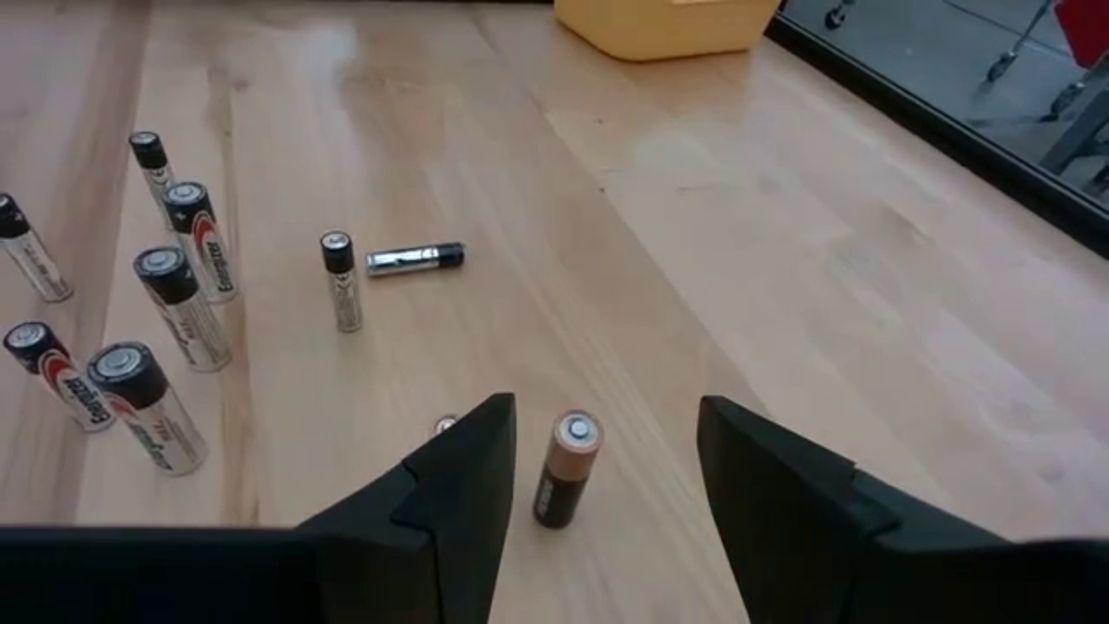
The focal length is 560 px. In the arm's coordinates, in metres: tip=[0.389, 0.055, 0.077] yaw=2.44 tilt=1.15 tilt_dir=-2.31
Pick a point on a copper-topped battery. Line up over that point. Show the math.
Copper-topped battery: at (564, 468)
Where the gripper would land: (569, 581)
Error right in the image ≈ -0.005 m
Error up in the image ≈ 0.017 m
Image right, in the arm's axes = (cos(yaw), sin(yaw)) = (cos(2.44), sin(2.44)) = (-0.764, 0.645)
Image up, in the arm's axes = (-sin(yaw), cos(yaw)) = (-0.645, -0.764)
Move = error right × image right + error up × image up = -0.005 × (-0.764, 0.645) + 0.017 × (-0.645, -0.764) = (-0.007, -0.016) m
Target = tip + move = (0.389, 0.055) + (-0.007, -0.016) = (0.382, 0.039) m
Distance to move = √((-0.007)² + (-0.016)²) = 0.017 m
Lined up before the move (within 0.02 m)? 0.017 < 0.02, so yes
